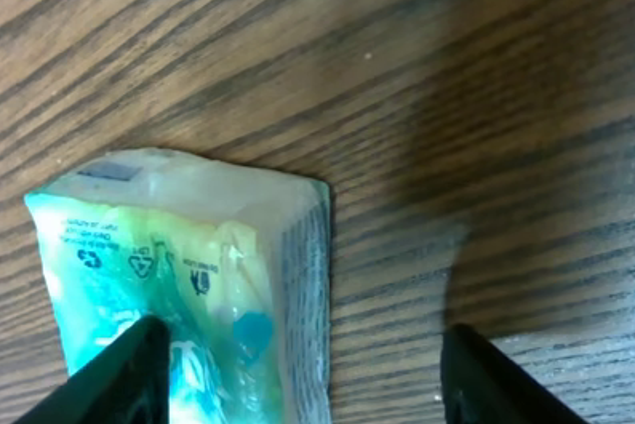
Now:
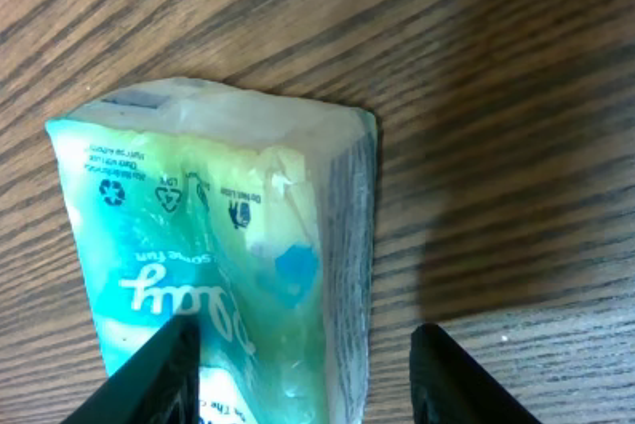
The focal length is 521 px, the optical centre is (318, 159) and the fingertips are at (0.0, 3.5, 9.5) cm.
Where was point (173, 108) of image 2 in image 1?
[143, 181]
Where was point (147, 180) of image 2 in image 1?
[121, 249]
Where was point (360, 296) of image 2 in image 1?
[317, 350]
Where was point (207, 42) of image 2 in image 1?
[168, 127]
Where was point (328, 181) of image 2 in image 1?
[281, 251]
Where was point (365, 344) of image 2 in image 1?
[324, 395]
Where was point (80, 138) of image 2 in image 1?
[58, 211]
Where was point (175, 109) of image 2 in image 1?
[144, 182]
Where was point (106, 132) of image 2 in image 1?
[81, 205]
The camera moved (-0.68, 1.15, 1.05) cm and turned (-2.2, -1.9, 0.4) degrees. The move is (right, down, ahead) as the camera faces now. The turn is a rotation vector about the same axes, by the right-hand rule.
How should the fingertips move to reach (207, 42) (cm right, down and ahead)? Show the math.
Same point in image 1: (168, 127)
Lens distortion: small
With the camera's turn undone = (168, 127) rotated by (2.2, 1.9, -0.4) degrees = (186, 108)
Disparity in y = 108 − 42 = 66 px
Pixels from centre = 108 − 159 = -51 px
Depth = (focal length × move down − pixels from centre × move ahead) ÷ disparity = (521 × 1.15 − (-51) × 1.05) ÷ 66 = (599.15 − (-53.55)) ÷ 66 = 652.7 ÷ 66 = 9.9 cm
Right of the camera = (x − centre x) × depth ÷ focal length = (207 − 318) × 9.9 ÷ 521 = -2.1 cm
Down from the camera = (y − centre y) × depth ÷ focal length = (42 − 159) × 9.9 ÷ 521 = -2.2 cm
From the fingertips = (right, down, depth) − fingertips = (-2.1, -2.2, 9.9) − (0.0, 3.5, 9.5) = (-2.1, -5.7, 0.4) cm
Between the fingers? no
